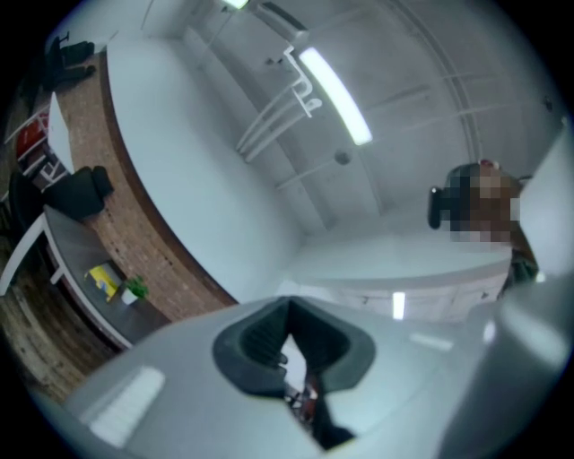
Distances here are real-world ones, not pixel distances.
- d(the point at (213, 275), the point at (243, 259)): 0.39 meters
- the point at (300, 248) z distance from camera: 2.29 meters
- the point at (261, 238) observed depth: 1.79 meters
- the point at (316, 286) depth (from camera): 1.67 meters
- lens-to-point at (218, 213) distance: 1.42 meters
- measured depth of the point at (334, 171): 1.79 meters
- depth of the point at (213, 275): 1.26 meters
